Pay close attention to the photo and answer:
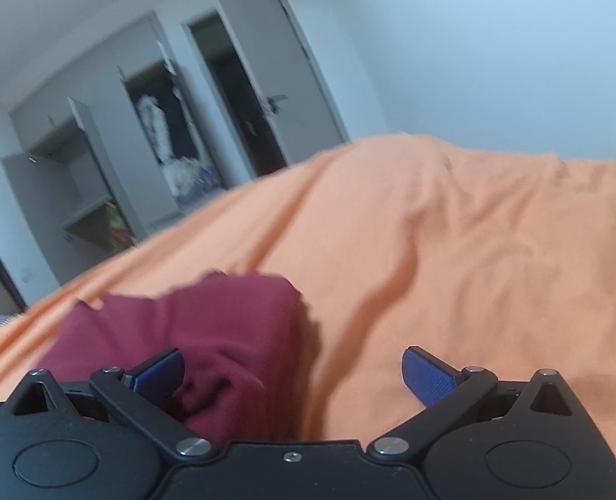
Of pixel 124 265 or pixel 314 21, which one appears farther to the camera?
pixel 314 21

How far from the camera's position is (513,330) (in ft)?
0.442

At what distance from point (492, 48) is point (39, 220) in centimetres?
359.7

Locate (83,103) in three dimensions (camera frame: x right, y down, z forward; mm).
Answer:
(-1937, -1317, 2232)

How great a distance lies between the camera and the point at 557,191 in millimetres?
215

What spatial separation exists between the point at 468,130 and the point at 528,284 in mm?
1981

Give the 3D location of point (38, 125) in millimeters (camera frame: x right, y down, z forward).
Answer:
(-2560, -1250, 2261)

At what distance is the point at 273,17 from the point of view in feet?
7.389

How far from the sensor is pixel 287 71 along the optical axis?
2309 mm

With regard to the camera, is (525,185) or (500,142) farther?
(500,142)

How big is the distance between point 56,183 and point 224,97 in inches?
77.84

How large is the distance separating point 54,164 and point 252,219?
3.550 meters

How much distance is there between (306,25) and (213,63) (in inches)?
36.63

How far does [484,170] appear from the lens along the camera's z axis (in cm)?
31.3

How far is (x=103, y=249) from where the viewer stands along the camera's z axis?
10.375ft

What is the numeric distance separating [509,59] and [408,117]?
4.019ft

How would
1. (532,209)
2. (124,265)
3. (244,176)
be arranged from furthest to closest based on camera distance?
(244,176)
(124,265)
(532,209)

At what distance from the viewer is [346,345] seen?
0.586 ft

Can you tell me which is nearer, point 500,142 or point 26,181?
point 500,142

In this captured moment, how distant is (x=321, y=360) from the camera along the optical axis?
0.171 meters

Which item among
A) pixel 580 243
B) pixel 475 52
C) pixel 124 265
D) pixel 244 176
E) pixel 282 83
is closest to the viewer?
pixel 580 243

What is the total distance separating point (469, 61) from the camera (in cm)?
143.3

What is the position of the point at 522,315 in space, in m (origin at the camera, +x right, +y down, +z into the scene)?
(0.108, 0.031, 0.139)
